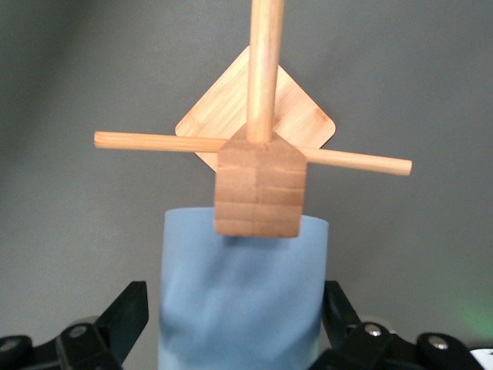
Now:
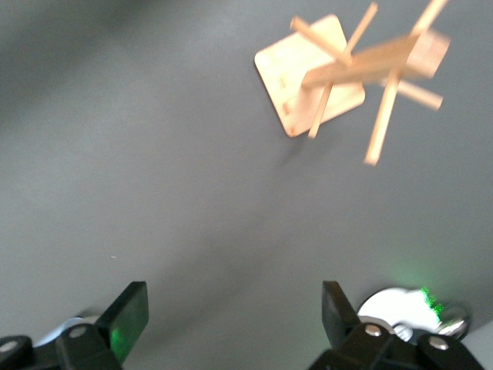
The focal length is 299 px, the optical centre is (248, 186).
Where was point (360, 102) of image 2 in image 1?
[331, 131]
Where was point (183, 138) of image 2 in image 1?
[135, 247]
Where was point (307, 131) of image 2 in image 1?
hidden
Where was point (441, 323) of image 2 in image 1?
out of view
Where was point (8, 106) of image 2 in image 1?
out of view
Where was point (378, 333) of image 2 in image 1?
on the gripper
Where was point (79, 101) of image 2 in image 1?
[12, 244]
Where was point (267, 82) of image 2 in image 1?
[203, 153]
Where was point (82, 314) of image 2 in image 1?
out of view
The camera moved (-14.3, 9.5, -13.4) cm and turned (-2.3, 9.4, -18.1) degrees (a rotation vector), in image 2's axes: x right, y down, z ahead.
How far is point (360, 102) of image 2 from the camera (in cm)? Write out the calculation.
Same point in image 1: (331, 131)
Lens distortion: small
Corrected for the turn = (331, 131) rotated by (2.3, -9.4, 18.1) degrees = (295, 141)
Parallax in x = 295 - 360 = -65 px
Pixels from centre = 295 - 248 = 47 px
Depth = (focal length * move right - pixels from centre * move ahead) / parallax = (299 * (-14.3) - 47 * (-13.4)) / (-65) = (-4275.7 - (-629.8)) / (-65) = -3645.9 / (-65) = 56.1 cm
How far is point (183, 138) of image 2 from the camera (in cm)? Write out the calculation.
Same point in image 1: (135, 247)
Lens distortion: small
Corrected for the turn = (135, 247) rotated by (2.3, -9.4, 18.1) degrees = (63, 190)
Parallax in x = 63 - 183 = -120 px
Pixels from centre = 63 - 248 = -185 px
Depth = (focal length * move right - pixels from centre * move ahead) / parallax = (299 * (-14.3) - (-185) * (-13.4)) / (-120) = (-4275.7 - 2479) / (-120) = -6754.7 / (-120) = 56.3 cm
